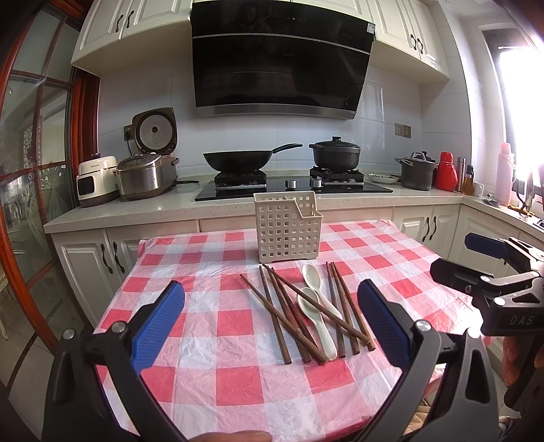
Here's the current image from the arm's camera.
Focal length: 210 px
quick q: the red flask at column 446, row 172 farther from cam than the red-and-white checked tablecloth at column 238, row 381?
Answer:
Yes
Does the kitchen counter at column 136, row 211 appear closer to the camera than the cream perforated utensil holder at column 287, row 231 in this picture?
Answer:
No
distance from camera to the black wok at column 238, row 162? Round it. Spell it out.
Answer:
Seventy-nine centimetres
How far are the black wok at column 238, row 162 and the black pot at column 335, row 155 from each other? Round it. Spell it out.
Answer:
Forty-two centimetres
